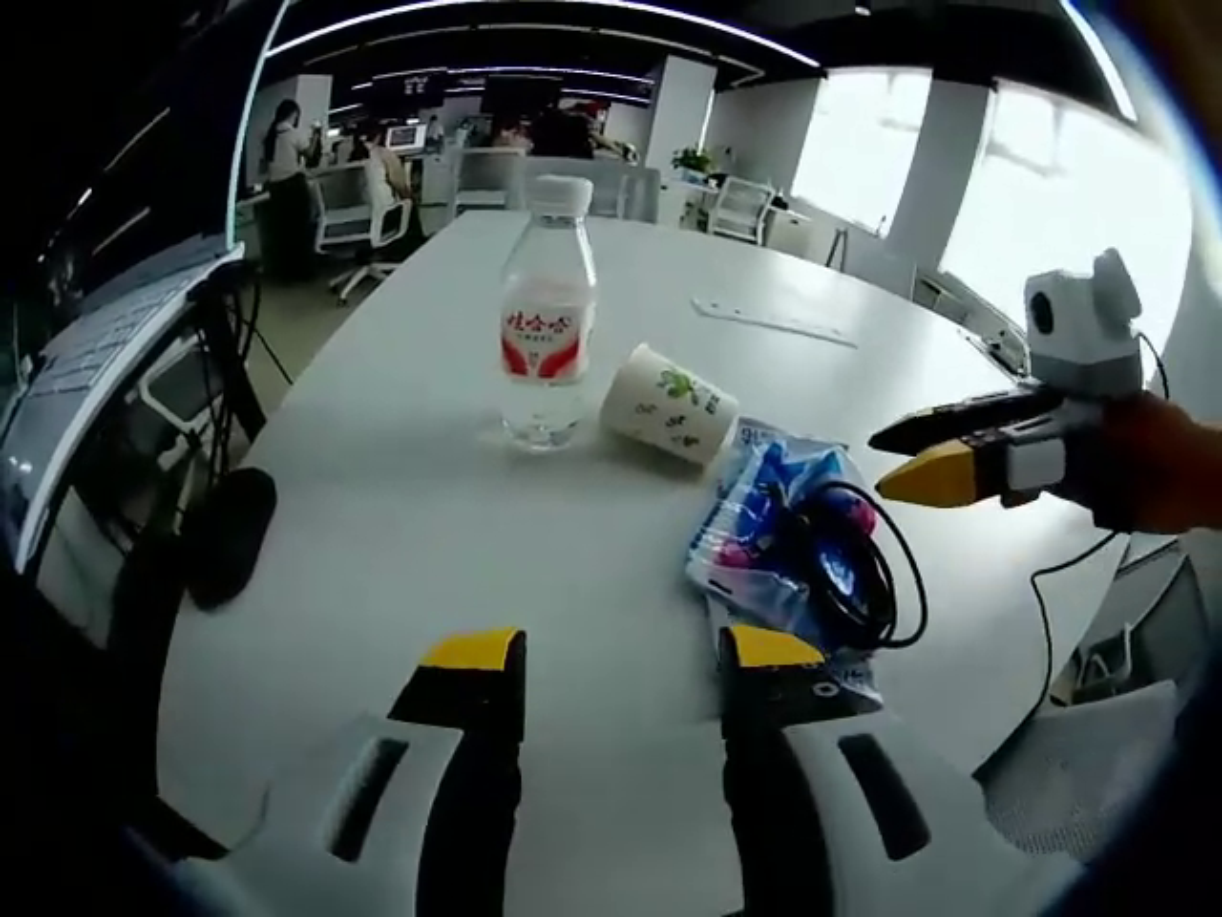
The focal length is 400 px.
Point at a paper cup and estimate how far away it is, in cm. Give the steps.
Position in the image: (659, 405)
Edge pixels: (615, 379), (723, 444)
Span in pixels = √((723 − 615)² + (444 − 379)²) = 126 px
Real span ≈ 8.2 cm
Distance = focal length × real span ÷ span in pixels = 400 × 8.2 ÷ 126 = 26.0 cm
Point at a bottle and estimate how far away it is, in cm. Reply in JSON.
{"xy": [548, 268], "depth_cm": 19.1}
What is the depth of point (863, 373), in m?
0.490
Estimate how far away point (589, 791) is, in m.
0.129
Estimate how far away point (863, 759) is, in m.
0.042
